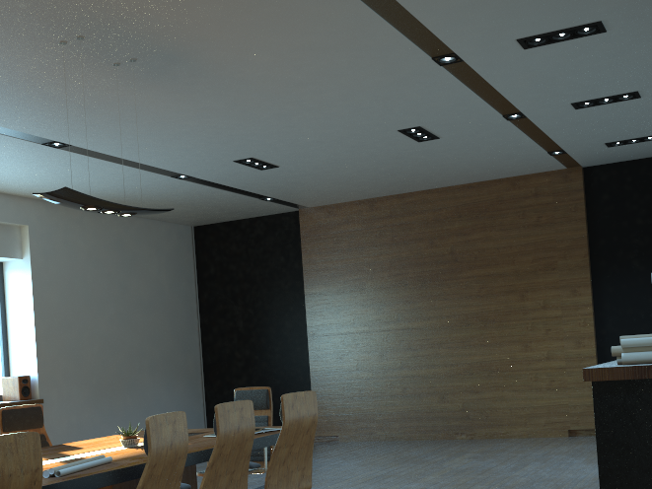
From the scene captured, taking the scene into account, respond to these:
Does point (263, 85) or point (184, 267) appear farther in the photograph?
point (184, 267)

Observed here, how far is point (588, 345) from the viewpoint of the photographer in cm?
1183

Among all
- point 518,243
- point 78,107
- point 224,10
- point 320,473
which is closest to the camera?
point 224,10

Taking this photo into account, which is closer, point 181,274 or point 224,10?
point 224,10

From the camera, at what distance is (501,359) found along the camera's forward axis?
486 inches

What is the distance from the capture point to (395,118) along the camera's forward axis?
905cm

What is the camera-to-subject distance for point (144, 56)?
6.83 metres

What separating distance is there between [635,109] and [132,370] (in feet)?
26.2

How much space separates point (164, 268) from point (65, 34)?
817 cm

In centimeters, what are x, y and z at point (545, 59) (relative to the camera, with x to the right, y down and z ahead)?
(185, -154, 750)

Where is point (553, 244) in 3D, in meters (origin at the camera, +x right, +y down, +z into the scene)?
(3.18, 0.01, 12.17)

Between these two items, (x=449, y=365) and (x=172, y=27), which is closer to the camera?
(x=172, y=27)

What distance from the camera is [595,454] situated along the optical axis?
32.5 feet

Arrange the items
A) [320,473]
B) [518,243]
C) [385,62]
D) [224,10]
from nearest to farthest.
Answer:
[224,10], [385,62], [320,473], [518,243]

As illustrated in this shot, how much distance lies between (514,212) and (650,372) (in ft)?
30.0

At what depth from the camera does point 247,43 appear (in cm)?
670

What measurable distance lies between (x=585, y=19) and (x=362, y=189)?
6.33 m

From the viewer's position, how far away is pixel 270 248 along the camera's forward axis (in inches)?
564

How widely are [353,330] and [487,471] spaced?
465 centimetres

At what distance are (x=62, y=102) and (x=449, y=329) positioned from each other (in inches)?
271

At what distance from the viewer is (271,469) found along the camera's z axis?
5.80 m

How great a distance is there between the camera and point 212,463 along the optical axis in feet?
16.6

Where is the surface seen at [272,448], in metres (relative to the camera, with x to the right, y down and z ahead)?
(-0.47, 1.79, 7.59)
